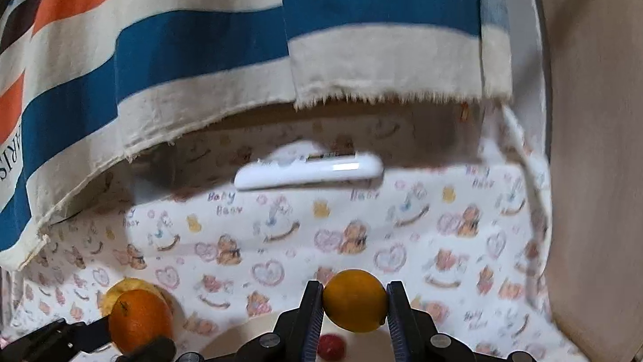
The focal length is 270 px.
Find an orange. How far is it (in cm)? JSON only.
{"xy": [353, 298], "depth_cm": 11.5}
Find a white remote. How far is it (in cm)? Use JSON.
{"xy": [331, 167], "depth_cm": 23.5}
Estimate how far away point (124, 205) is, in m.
0.238
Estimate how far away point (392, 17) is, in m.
0.147
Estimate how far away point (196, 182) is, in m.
0.296
